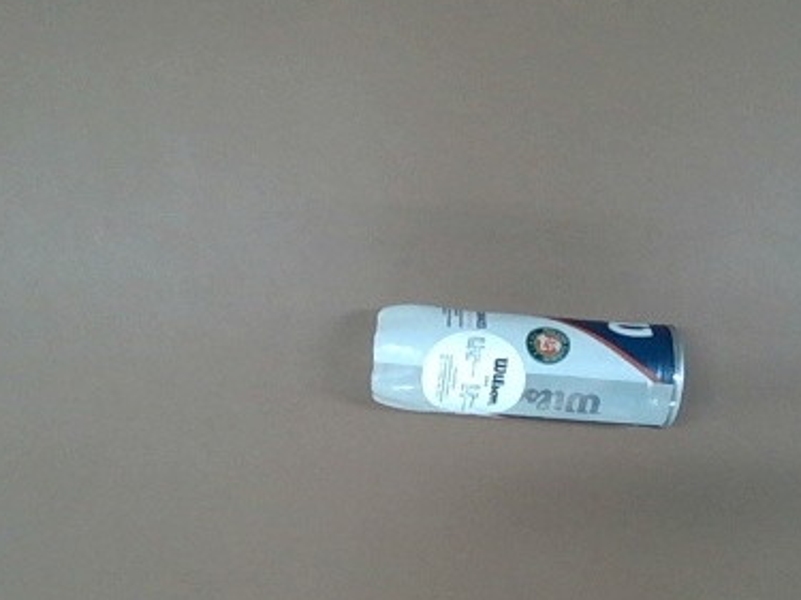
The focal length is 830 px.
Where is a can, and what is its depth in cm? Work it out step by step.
Location: (441, 357)
Edge pixels: (375, 354), (681, 379)
Size in pixels = sqrt((681 - 375)**2 + (379 - 354)**2) = 307 px
Actual size ~ 21.0 cm
Distance from the camera = focal length * actual size / size in pixels = 830 * 21.0 / 307 = 56.8 cm
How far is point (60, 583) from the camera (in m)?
0.641
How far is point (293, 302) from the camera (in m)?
0.629
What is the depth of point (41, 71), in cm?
61.0
